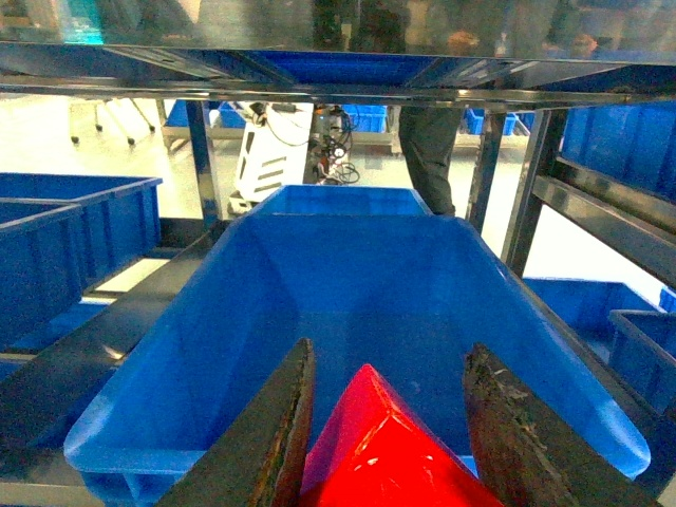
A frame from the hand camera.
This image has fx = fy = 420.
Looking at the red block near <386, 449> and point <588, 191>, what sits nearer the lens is the red block near <386, 449>.
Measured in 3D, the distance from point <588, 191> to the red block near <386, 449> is 90cm.
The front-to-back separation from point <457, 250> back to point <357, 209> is 45cm.
